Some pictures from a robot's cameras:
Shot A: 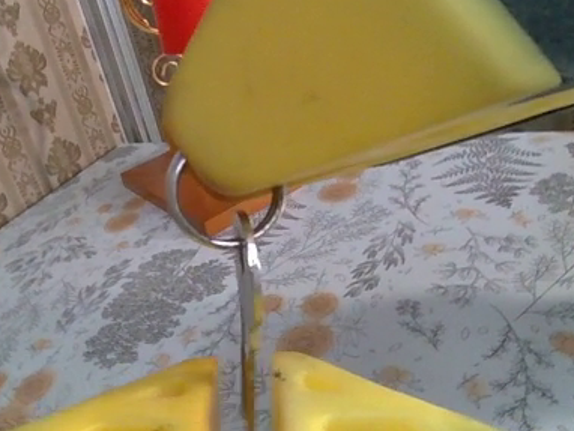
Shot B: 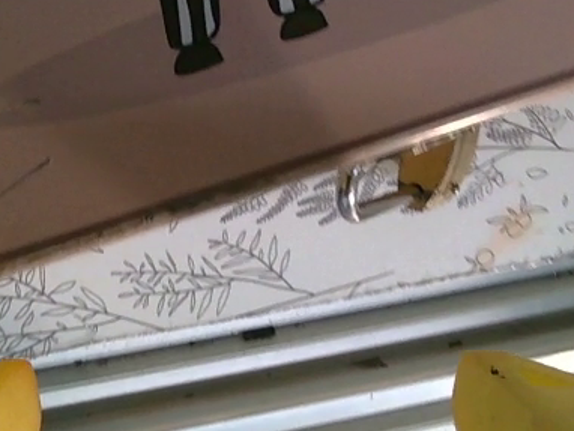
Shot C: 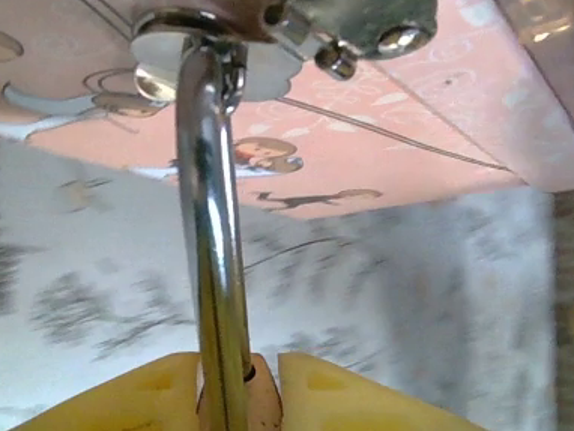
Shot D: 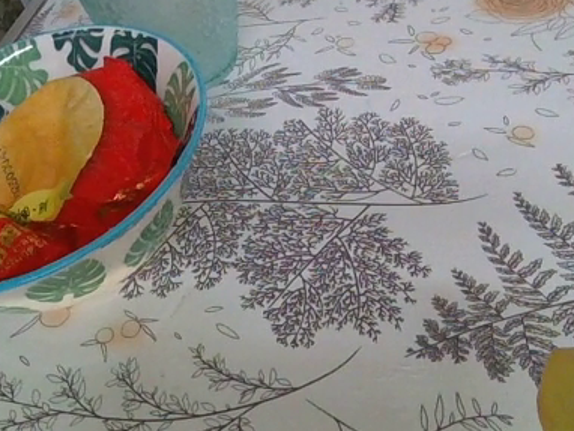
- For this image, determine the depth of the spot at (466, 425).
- 0.163 m
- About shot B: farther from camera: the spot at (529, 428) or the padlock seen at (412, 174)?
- the padlock seen at (412, 174)
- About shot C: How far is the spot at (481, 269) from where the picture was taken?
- 0.440 m
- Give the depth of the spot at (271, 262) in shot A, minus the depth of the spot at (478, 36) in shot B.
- 0.429 m
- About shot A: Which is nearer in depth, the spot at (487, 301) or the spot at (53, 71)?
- the spot at (487, 301)
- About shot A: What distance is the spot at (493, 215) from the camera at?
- 0.507 m
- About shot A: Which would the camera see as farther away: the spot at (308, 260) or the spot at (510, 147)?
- the spot at (510, 147)
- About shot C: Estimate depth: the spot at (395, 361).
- 0.312 m
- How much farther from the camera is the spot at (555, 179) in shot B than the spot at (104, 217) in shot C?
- 0.035 m
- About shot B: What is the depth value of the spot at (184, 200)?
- 0.080 m
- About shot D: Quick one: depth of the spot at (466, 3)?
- 0.283 m
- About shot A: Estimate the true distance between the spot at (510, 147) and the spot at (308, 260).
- 0.255 m
